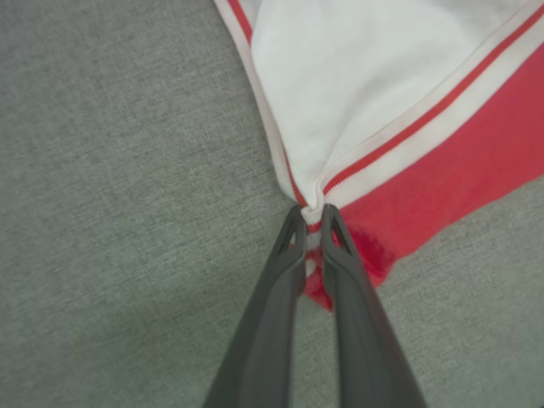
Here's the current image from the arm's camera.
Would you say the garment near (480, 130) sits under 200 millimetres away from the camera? Yes
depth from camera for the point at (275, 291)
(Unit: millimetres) Looks like 70 millimetres.
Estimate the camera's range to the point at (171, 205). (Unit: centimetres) 10.9 centimetres from the camera.
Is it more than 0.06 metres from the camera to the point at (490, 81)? Yes
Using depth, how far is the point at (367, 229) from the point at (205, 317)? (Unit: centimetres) approx 7.4 centimetres
